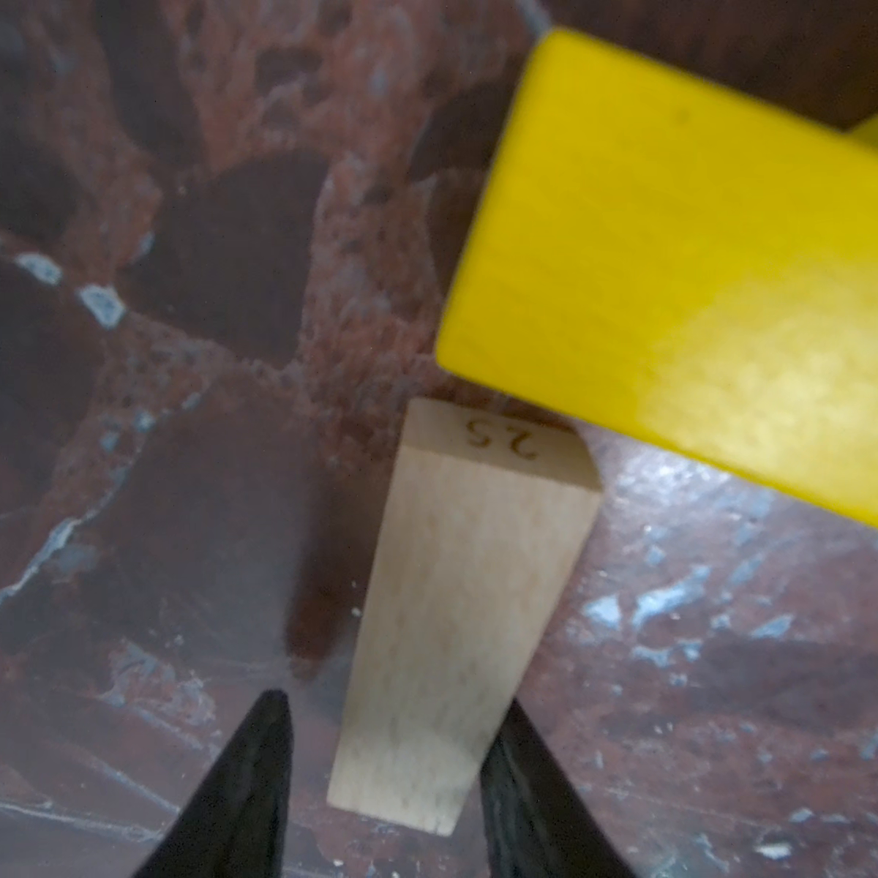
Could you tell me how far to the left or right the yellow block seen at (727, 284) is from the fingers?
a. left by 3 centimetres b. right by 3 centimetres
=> b. right by 3 centimetres
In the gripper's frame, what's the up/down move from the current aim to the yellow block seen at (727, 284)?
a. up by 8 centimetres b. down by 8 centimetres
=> a. up by 8 centimetres
